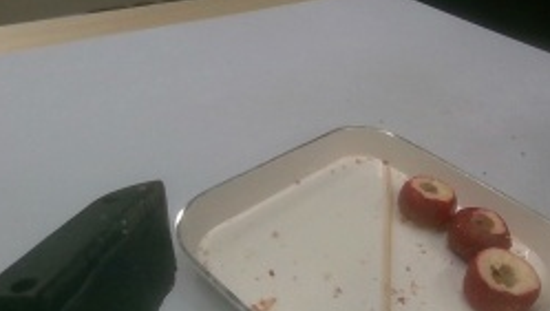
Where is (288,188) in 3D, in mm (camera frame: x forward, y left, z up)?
(260, -8, -18)

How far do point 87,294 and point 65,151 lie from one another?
0.230 metres

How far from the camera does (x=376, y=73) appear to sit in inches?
15.87

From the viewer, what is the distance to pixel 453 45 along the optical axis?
48.2 cm

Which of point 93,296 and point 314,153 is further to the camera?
point 314,153

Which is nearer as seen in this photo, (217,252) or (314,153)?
(217,252)

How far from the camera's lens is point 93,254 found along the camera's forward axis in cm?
6.9

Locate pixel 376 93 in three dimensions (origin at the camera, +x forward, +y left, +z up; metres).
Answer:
(0.372, -0.081, 0.049)

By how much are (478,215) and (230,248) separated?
4.75 inches

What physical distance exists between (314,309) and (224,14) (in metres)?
0.404

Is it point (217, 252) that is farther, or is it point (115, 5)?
point (115, 5)

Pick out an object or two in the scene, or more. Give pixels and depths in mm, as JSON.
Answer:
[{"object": "skewer", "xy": [385, 279], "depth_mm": 212}, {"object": "tray", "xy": [235, 195], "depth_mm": 238}]

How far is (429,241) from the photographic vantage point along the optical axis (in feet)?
0.765

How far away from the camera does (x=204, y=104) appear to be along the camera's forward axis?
33.3 cm

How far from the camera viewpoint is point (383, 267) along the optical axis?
0.217 meters

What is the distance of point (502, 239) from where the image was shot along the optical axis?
0.214m

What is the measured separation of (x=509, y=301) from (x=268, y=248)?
0.108 m

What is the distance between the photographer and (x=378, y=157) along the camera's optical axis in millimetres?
290
